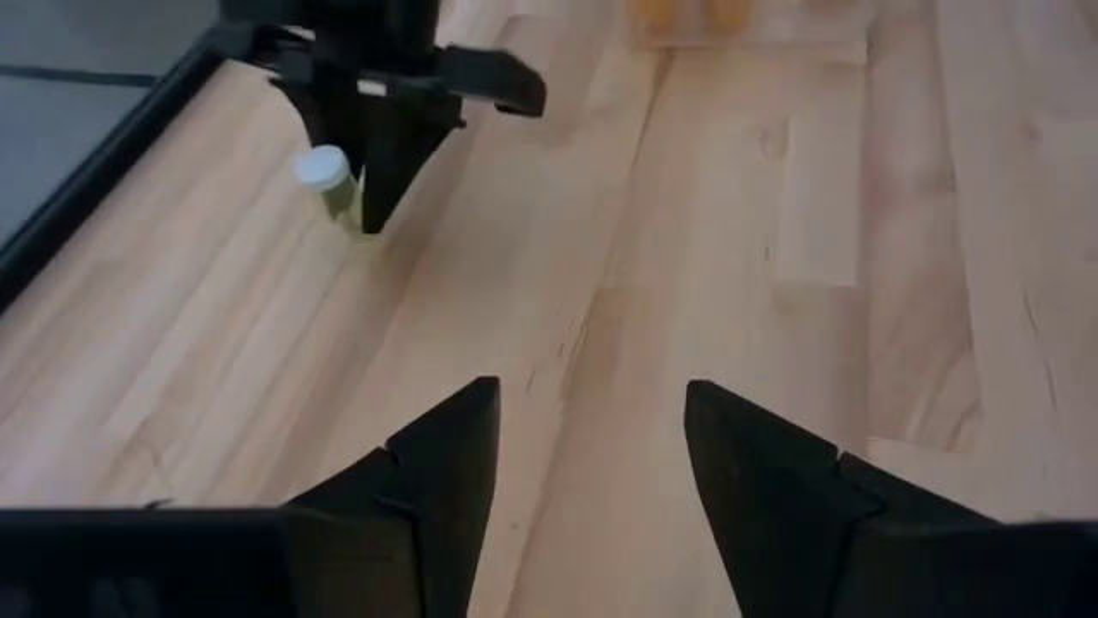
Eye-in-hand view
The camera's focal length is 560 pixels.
> Jaw opening for the white cap?
2.6 centimetres
> From this vantage point, how far off is the white cap?
27.2 centimetres
